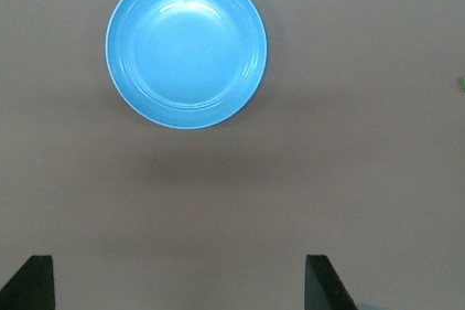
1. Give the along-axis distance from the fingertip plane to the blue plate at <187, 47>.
It's 0.39 meters.
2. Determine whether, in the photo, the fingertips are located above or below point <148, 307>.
The fingertips appear above point <148, 307> in the photo.
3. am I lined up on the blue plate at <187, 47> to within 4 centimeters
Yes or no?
No
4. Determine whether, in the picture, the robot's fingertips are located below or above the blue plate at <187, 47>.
In the picture, the robot's fingertips are below the blue plate at <187, 47>.
